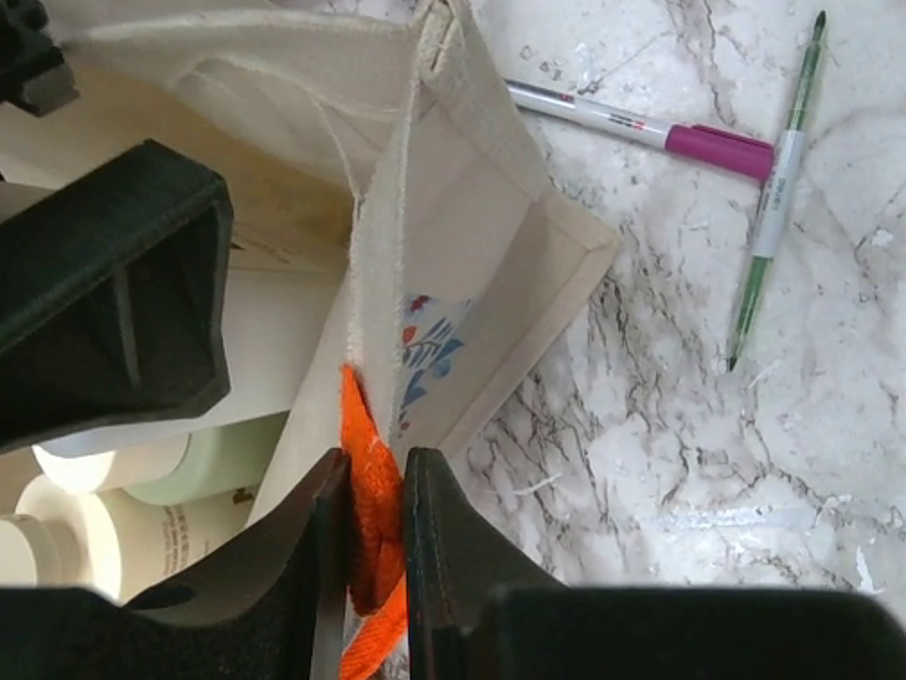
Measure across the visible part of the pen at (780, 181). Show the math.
Real size: about 12.8 cm
Edge pixels: (745, 343), (816, 16)
Size in pixels = sqrt((816 - 745)^2 + (343 - 16)^2) = 335 px
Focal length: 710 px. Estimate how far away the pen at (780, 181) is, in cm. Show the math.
Depth = focal length * real size / size in pixels = 710 * 12.8 / 335 = 27.1 cm
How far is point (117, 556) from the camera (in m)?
0.273
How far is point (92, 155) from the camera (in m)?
0.164
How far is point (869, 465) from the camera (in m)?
0.267
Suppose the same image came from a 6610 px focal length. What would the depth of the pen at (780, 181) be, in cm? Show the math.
Depth = focal length * real size / size in pixels = 6610 * 12.8 / 335 = 252.6 cm
